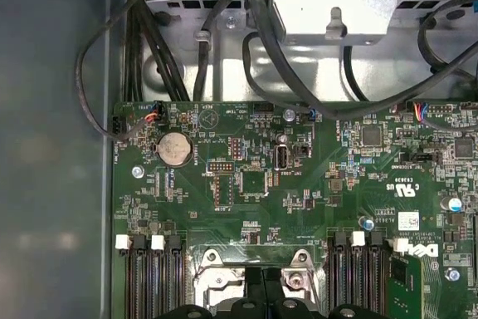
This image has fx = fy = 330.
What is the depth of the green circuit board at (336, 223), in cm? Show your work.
True size ≈ 22.4 cm
Endpoints: (112, 219), (473, 227)
Size in the image = √((473 − 112)² + (227 − 219)²) = 361 px
Depth = focal length × true size ÷ size in the image = 330 × 22.4 ÷ 361 = 20.5 cm
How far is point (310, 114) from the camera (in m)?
0.200
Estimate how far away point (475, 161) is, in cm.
20.4
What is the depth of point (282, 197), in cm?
20.4
